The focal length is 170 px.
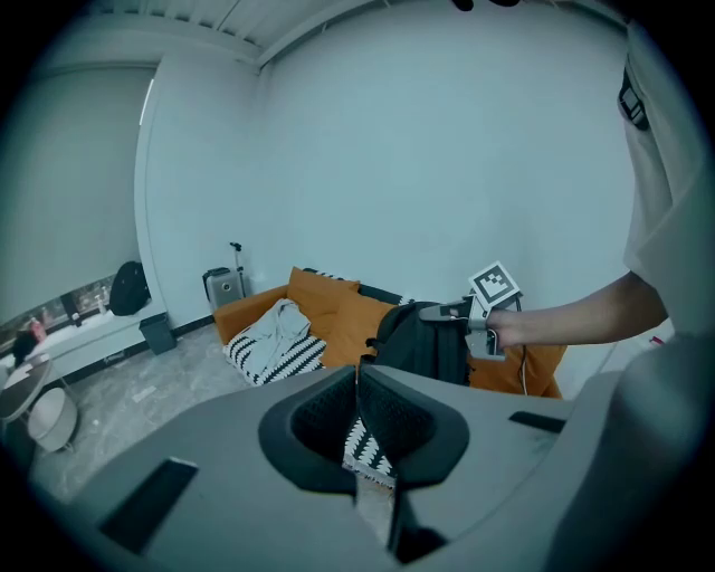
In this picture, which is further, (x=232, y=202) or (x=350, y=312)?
(x=232, y=202)

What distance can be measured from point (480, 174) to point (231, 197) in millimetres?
2208

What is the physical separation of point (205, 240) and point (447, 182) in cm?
217.3

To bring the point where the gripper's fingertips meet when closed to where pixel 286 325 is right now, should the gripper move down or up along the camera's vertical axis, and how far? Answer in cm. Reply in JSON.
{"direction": "down", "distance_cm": 21.2}

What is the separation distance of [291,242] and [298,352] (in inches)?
37.29

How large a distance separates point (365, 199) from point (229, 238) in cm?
162.8

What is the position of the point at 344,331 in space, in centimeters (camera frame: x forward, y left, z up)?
(86.1, 7.2, -24.5)

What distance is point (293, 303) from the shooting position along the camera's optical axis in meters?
1.133

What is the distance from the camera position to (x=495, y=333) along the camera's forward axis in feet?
0.796

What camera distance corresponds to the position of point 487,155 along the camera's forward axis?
0.577 metres

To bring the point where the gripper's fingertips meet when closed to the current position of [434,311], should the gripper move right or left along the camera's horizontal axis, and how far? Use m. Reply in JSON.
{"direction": "right", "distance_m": 0.143}

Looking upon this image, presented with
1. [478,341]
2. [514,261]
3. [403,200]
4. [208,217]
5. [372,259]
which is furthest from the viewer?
[208,217]

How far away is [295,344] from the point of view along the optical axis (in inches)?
37.43

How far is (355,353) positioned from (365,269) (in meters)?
0.529

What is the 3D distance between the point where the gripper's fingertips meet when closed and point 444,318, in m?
0.246

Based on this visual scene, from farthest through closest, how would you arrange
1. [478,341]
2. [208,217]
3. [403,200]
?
[208,217] → [403,200] → [478,341]

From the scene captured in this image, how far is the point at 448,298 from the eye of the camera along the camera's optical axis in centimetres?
86.0

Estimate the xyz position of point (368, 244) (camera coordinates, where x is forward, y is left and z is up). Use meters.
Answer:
(1.038, -0.060, 0.253)

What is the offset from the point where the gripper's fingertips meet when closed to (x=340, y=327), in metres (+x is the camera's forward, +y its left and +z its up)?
(0.769, 0.105, -0.178)

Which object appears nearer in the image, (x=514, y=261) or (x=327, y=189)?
(x=514, y=261)

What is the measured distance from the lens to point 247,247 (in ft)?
5.893

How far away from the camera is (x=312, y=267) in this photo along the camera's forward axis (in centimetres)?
133.9

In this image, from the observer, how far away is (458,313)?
28.5cm

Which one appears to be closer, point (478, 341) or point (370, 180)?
point (478, 341)

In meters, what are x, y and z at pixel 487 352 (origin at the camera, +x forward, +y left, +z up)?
(0.242, -0.225, -0.119)

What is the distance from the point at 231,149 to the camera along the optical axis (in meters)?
1.286

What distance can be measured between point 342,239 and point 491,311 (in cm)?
100.9
